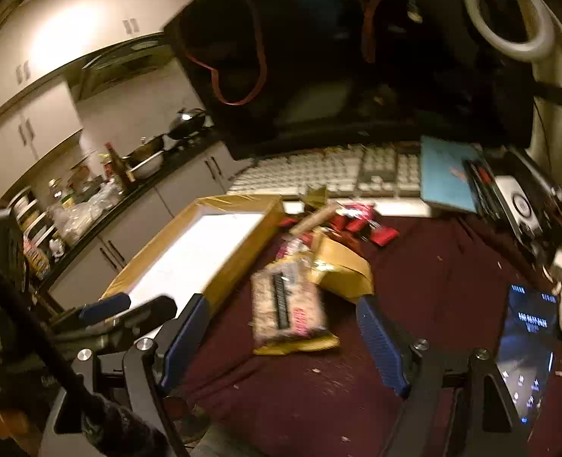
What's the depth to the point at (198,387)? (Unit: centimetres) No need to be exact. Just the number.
15

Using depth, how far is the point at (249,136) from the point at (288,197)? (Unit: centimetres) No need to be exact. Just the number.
23

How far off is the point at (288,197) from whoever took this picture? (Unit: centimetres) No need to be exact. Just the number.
36

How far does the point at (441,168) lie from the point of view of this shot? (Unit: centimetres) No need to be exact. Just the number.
24

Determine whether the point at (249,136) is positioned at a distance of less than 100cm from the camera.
Yes.

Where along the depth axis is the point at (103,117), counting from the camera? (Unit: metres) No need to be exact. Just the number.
1.08

